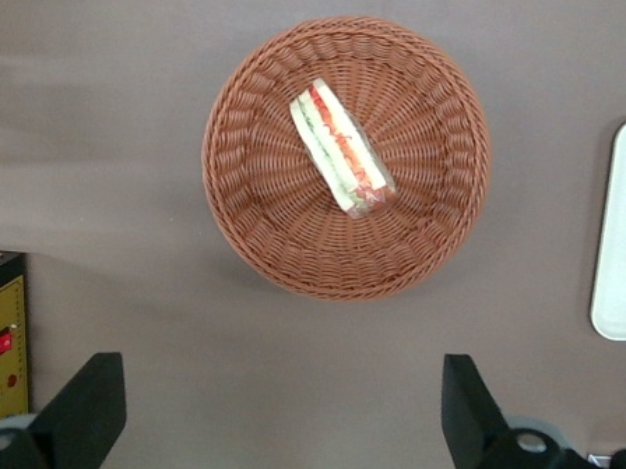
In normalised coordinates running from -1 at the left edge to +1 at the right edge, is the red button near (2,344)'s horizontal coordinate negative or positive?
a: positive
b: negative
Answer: b
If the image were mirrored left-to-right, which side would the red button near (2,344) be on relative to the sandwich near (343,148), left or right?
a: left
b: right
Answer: b
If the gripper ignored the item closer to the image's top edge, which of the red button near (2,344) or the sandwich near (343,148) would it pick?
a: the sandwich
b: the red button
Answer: b
